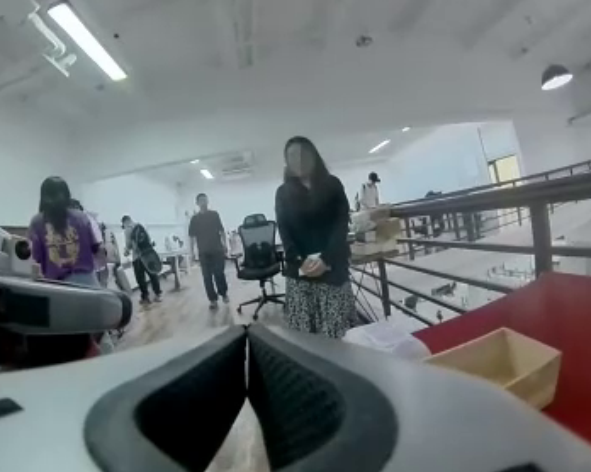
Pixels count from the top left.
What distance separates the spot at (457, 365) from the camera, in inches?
14.7in

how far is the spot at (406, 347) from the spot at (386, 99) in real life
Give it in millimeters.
4515mm

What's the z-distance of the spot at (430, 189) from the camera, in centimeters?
560.3cm

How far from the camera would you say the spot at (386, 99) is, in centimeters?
397.1cm

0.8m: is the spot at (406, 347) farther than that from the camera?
No

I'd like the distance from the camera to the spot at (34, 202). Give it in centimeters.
242.0cm

